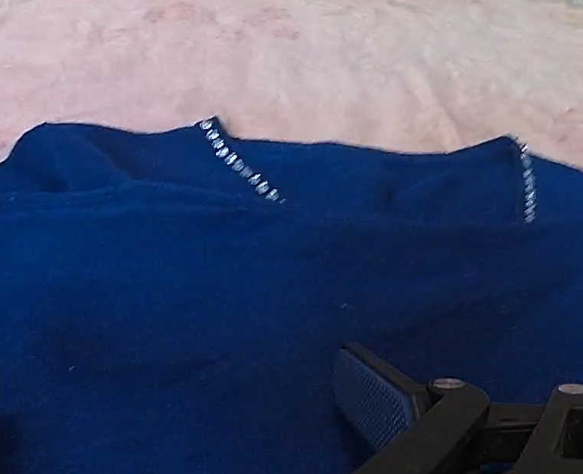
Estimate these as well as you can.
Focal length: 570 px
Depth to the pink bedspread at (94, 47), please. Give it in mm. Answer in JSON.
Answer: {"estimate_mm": 368}
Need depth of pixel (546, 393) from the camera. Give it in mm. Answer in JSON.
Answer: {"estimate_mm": 188}
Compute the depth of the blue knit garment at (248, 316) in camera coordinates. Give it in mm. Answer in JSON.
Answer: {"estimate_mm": 194}
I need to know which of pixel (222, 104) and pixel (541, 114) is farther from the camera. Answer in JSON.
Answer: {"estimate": "pixel (541, 114)"}
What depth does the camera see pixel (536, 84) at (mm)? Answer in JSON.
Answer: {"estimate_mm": 429}
